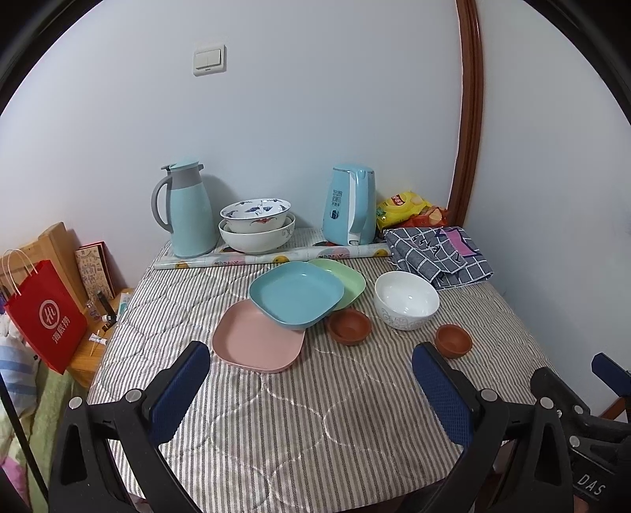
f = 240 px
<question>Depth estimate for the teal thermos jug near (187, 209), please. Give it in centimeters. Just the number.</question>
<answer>52.0</answer>
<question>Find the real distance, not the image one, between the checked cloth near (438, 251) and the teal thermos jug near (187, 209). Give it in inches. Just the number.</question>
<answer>24.8</answer>
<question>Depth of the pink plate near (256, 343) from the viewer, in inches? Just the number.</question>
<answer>14.8</answer>
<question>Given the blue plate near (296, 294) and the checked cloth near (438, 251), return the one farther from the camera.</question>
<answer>checked cloth</answer>
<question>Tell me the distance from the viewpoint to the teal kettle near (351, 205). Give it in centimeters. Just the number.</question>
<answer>55.9</answer>
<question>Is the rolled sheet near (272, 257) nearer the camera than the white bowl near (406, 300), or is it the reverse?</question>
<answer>white bowl</answer>
